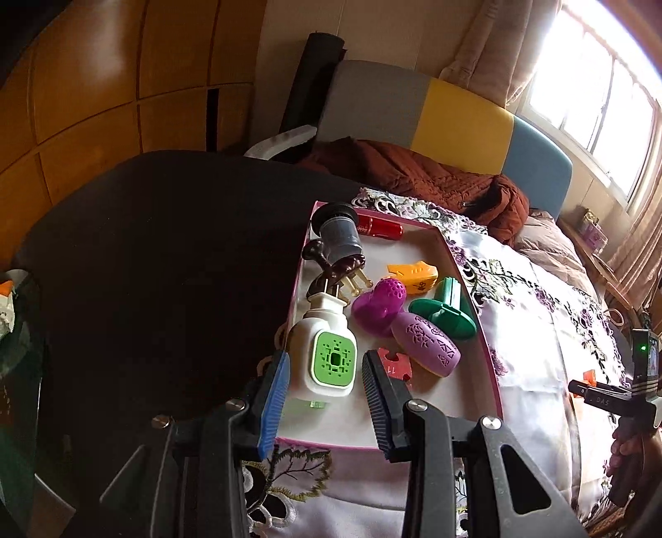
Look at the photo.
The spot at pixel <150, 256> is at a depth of 0.260 m.
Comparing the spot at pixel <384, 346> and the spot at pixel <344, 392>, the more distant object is the spot at pixel <384, 346>.
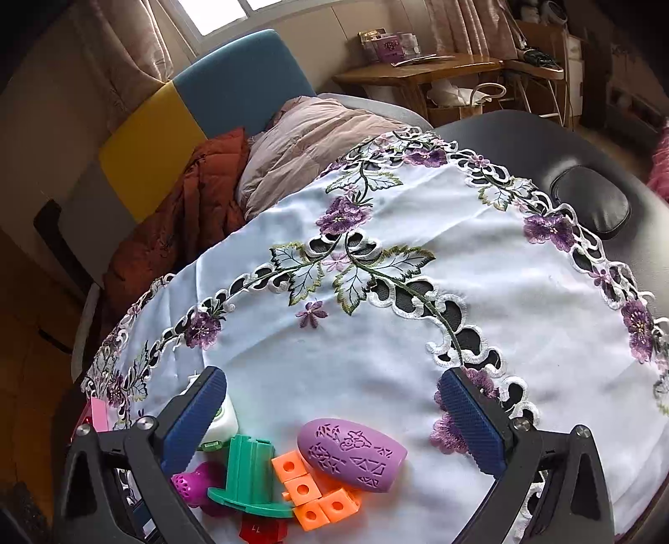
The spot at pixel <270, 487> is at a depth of 0.144 m.
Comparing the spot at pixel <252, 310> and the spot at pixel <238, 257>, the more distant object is the spot at pixel <238, 257>.
